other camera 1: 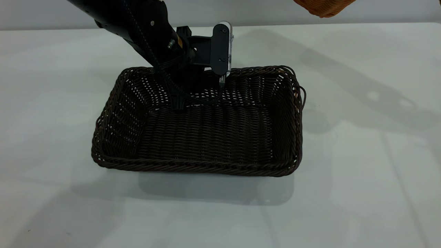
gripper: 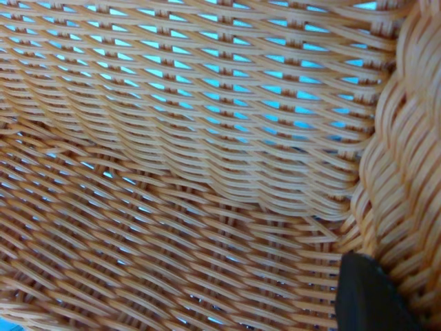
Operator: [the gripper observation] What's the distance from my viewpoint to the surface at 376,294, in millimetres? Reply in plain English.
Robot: Maybe 98 millimeters.
